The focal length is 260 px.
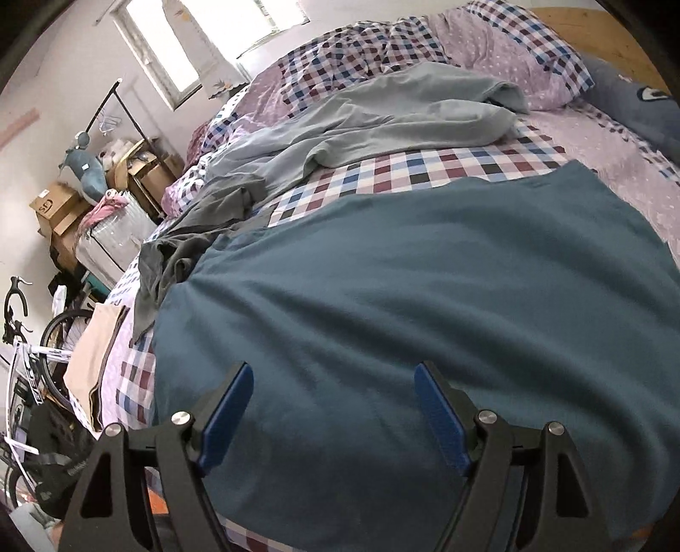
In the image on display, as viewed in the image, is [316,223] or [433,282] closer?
[433,282]

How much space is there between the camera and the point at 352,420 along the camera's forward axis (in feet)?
0.42

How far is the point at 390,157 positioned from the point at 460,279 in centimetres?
29.6

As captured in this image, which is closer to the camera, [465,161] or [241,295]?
[241,295]

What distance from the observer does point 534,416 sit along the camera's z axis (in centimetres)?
9.0

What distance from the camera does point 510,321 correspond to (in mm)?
125

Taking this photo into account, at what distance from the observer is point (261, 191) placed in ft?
1.52

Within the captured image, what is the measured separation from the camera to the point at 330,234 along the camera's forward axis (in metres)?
0.24

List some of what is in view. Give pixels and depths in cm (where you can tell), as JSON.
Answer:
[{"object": "teal garment", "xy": [425, 297], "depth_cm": 15.7}, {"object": "bicycle", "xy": [30, 352]}, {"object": "blue-grey cushion", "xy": [638, 101]}, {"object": "clothes rack", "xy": [114, 90]}, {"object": "pillow", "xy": [510, 55]}, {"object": "folded beige garment", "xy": [91, 361]}]

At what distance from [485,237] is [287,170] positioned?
433 mm

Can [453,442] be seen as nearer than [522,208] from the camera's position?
Yes

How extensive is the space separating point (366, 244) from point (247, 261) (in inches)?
5.23

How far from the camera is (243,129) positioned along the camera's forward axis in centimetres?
71.3

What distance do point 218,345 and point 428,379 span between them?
180mm

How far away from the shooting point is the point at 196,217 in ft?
1.42

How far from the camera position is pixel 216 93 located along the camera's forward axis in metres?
0.87

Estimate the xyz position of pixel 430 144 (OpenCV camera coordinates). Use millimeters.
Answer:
(148, -234, 340)

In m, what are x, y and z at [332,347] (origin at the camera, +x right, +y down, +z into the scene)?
(-0.002, 0.033, 0.162)
